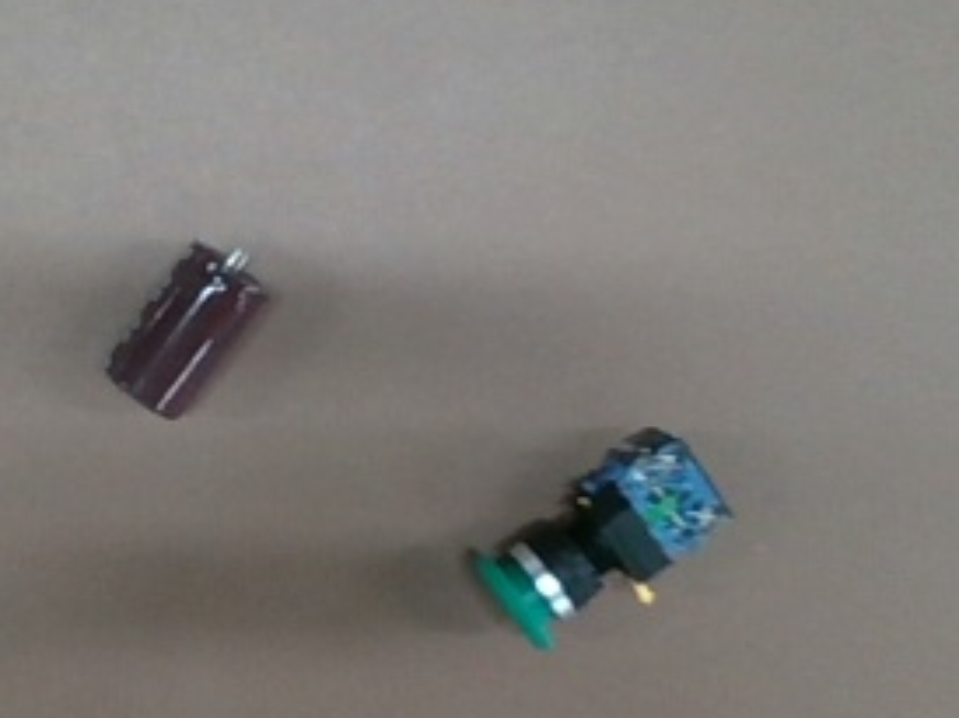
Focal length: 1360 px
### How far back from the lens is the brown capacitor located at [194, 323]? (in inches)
Around 16.6 inches.

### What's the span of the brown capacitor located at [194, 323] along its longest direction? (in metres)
I'd guess 0.056 metres.

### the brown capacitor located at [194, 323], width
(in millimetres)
About 29 millimetres.

